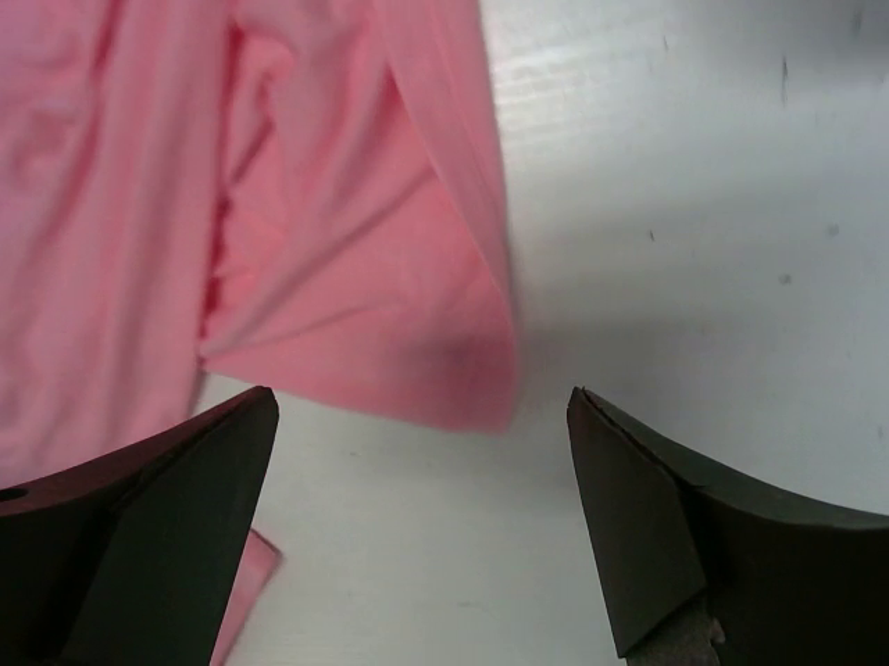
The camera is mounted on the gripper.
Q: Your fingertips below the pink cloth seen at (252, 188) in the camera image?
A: yes
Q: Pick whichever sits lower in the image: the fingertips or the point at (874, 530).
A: the point at (874, 530)
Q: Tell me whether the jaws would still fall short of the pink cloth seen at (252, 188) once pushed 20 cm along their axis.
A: no
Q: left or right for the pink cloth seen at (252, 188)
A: left
